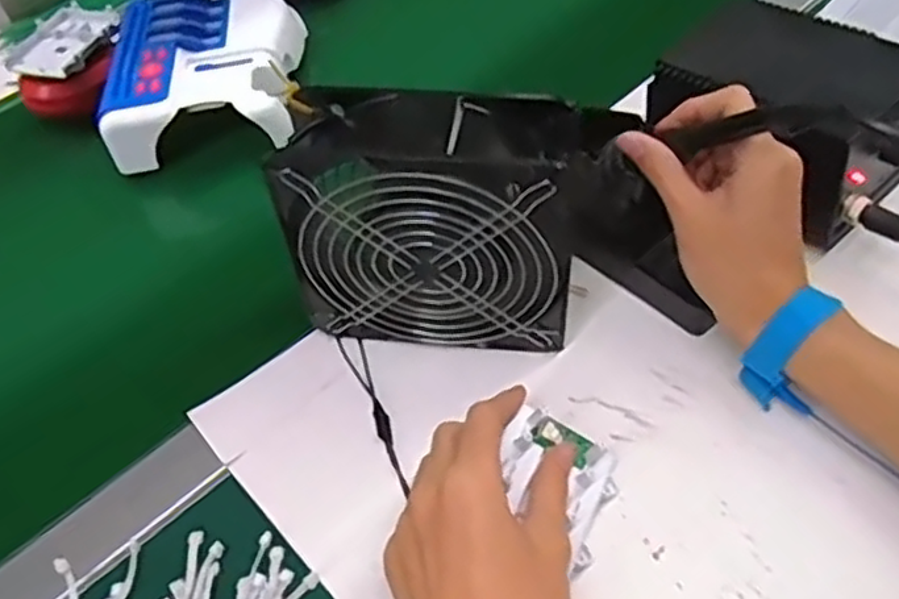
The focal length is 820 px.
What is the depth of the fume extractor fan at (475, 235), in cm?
45.3
